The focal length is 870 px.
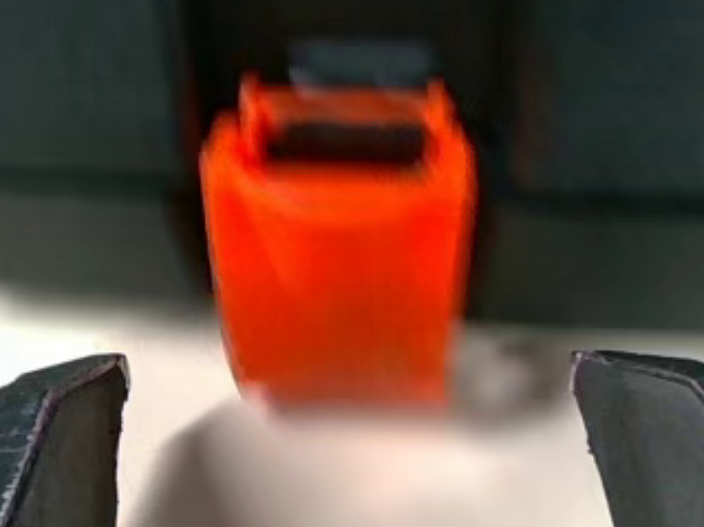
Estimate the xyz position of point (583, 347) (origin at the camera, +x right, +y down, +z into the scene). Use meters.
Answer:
(0.032, 0.012, 0.122)

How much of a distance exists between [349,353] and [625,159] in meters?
0.035

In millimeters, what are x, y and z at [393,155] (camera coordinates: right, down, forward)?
(4, -11, 93)

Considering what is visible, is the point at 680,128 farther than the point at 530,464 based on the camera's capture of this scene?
No

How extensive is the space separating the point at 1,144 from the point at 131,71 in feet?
0.063

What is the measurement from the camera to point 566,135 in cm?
8.9

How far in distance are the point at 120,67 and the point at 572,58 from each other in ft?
0.142

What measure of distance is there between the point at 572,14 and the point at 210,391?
6.5 centimetres

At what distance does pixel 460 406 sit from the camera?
0.380 ft

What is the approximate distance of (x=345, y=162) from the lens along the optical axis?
0.309 ft

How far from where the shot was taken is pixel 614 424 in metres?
0.095

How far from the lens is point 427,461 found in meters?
0.110

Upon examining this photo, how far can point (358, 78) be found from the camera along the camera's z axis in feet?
0.303

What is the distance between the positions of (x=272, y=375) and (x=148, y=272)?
2.3 cm

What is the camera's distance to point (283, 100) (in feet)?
0.302

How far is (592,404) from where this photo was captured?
10.5cm

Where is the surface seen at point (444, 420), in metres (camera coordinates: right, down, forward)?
(0.012, 0.020, 0.115)

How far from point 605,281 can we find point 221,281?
0.045 meters

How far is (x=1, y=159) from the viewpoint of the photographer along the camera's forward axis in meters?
0.097
